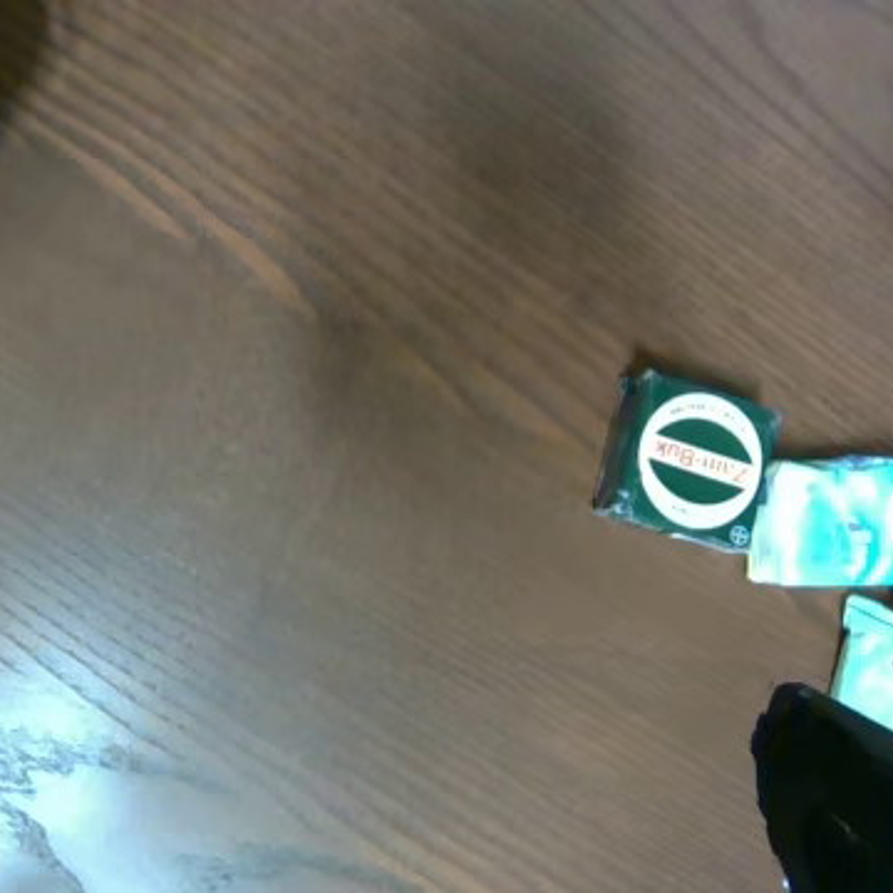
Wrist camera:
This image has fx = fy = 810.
Between the teal packet at (842, 532) and the green packet at (693, 435), which would max() with key set to pixel x return, the teal packet at (842, 532) or the green packet at (693, 435)?
Answer:
the teal packet
An arrow in the image starts at the teal packet at (842, 532) and ends at the green packet at (693, 435). Ignoring vertical movement, which way does it point, left or right?
Answer:
left
